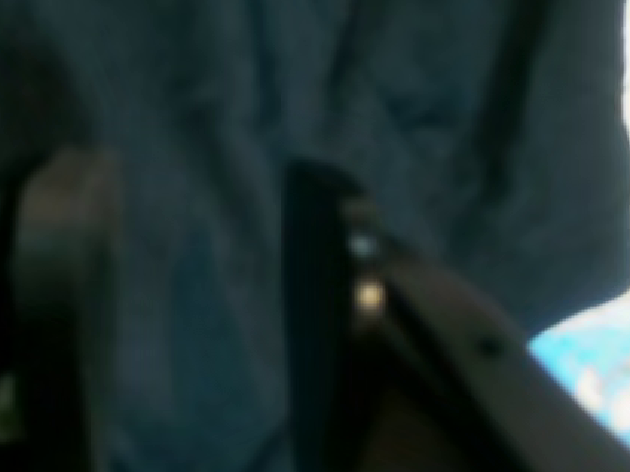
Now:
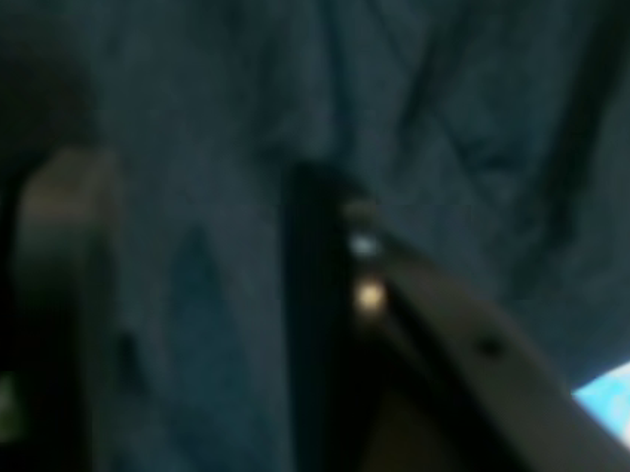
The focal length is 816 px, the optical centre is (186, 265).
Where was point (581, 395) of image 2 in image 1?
[526, 351]
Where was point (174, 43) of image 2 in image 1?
[84, 4]
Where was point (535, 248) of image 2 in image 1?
[472, 203]
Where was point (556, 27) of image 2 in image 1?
out of view
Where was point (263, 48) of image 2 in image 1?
[178, 6]
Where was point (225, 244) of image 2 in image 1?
[148, 209]
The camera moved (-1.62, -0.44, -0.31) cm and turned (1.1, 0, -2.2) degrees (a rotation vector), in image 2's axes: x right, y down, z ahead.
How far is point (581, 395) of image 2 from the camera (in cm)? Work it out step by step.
Same point in image 1: (526, 351)
Lens distortion: small
Corrected for the turn = (526, 351) rotated by (-1.1, 0, 2.2) degrees = (523, 380)
Shift in x = 523 − 581 = -58 px
Pixels from centre = 523 − 186 = 337 px
Depth = (focal length × move right − pixels from centre × move ahead) ÷ shift = (816 × (-1.62) − 337 × (-0.31)) ÷ (-58) = (-1321.92 − (-104.47)) ÷ (-58) = -1217.45 ÷ (-58) = 21.0 cm
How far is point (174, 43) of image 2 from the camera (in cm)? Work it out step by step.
Same point in image 1: (84, 4)
Lens distortion: small
Corrected for the turn = (84, 4) rotated by (-1.1, 0, 2.2) degrees = (94, 17)
Shift in x = 94 − 174 = -80 px
Pixels from centre = 94 − 186 = -92 px
Depth = (focal length × move right − pixels from centre × move ahead) ÷ shift = (816 × (-1.62) − (-92) × (-0.31)) ÷ (-80) = (-1321.92 − 28.52) ÷ (-80) = -1350.44 ÷ (-80) = 16.9 cm
